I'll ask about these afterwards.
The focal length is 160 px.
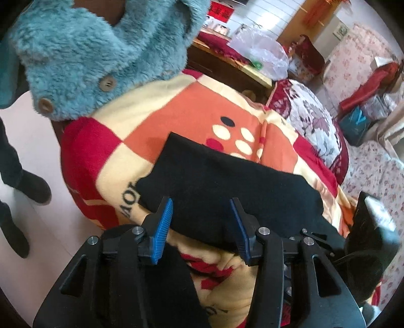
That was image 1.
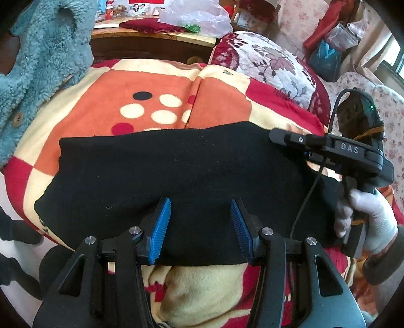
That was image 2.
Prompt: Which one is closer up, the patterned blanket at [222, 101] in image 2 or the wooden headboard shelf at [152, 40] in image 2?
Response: The patterned blanket is the nearer one.

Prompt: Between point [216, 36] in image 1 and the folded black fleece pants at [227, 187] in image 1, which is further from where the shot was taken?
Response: Point [216, 36] in image 1.

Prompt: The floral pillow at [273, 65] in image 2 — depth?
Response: Somewhere near 39.5 cm.

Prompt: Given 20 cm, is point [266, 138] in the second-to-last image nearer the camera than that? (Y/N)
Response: N.

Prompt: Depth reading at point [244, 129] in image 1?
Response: 30.9 cm.

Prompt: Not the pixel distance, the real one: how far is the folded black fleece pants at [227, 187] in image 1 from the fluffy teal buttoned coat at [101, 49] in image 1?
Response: 23.2 cm or so.

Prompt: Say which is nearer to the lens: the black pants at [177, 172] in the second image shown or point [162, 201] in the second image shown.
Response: Point [162, 201] in the second image shown, it seems.

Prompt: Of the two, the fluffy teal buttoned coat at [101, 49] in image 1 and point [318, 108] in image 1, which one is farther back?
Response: Point [318, 108] in image 1 is farther.

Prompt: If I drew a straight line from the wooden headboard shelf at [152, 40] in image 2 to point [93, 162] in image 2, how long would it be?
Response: That's roughly 67.8 cm.

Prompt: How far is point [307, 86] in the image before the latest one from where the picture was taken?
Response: The depth is 113.5 cm.

